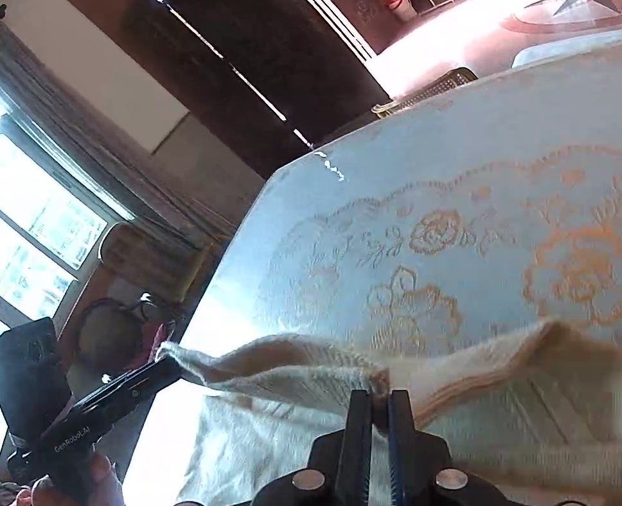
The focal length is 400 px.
Operator: How far back from the lens is pixel (535, 106)?
A) 646 mm
B) 374 mm
C) 1116 mm
D) 216 mm
Robot: B) 374 mm
Operator: Is pixel (247, 57) located more distant from the camera compared to pixel (580, 281)?
A) Yes
B) No
Robot: A) Yes
Operator: I want to know how far pixel (468, 442) is from the camera.
A) 99 mm
B) 198 mm
Robot: B) 198 mm
Operator: Which is nearer to us in this shot, pixel (339, 257) or pixel (120, 341)?
A) pixel (339, 257)
B) pixel (120, 341)
Robot: A) pixel (339, 257)
Operator: Need depth of pixel (142, 123) from the camera.
A) 2373 mm
B) 5049 mm
C) 1115 mm
D) 10741 mm
Robot: A) 2373 mm
Operator: I need the actual distance from pixel (580, 281) to pixel (468, 442), not the on-screen one.
A) 131 mm
B) 212 mm
Robot: A) 131 mm
